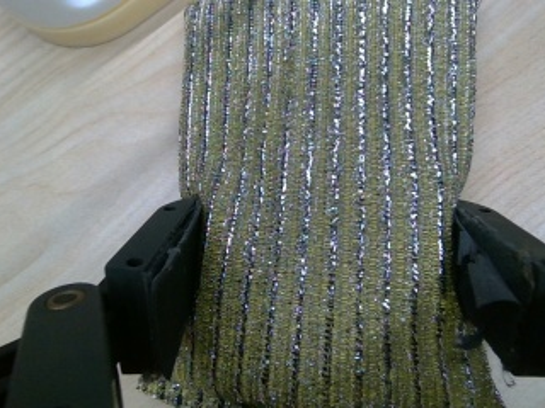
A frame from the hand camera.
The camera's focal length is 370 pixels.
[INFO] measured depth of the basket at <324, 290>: no basket in view
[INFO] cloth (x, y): <326, 196>
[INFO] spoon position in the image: no spoon in view
